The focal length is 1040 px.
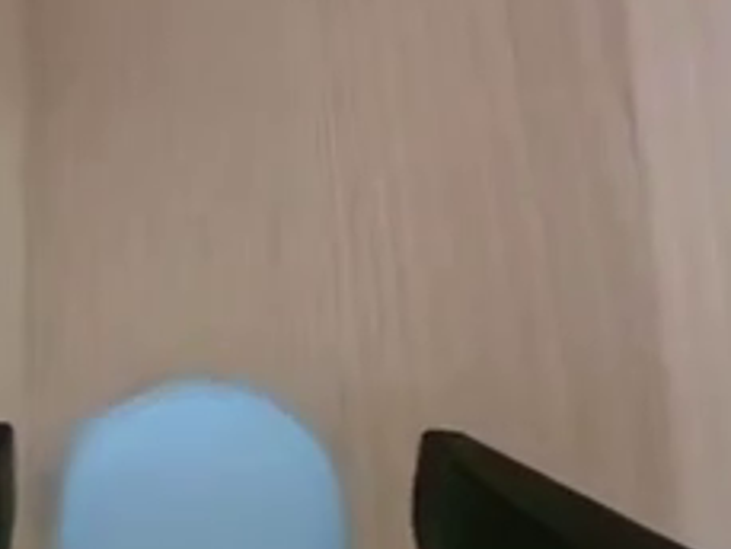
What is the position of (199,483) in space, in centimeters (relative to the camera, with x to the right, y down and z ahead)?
(-1.5, 1.9, 9.2)

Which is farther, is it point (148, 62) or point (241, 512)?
point (148, 62)

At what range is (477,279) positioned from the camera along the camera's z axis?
0.535 ft

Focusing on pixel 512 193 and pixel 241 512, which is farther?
pixel 512 193

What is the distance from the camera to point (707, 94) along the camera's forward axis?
0.569 feet

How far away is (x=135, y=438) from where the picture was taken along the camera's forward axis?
91 millimetres

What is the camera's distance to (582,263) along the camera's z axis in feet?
0.545

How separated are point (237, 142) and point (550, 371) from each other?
2.28 inches

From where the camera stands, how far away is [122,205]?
15.7 cm

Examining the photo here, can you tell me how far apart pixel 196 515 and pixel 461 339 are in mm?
76

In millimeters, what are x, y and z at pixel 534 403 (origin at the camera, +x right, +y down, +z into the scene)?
(23, 19, 161)

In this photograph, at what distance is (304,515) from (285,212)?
75 millimetres

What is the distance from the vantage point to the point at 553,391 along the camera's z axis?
162 mm

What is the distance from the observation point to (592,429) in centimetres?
16.2

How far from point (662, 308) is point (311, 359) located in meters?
0.052

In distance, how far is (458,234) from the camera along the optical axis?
164 millimetres

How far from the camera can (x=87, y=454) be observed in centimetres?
9.0

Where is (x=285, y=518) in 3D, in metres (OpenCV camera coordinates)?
(-0.007, 0.022, 0.093)

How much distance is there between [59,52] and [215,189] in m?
0.034

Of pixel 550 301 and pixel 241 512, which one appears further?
pixel 550 301

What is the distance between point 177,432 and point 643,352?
0.092 m
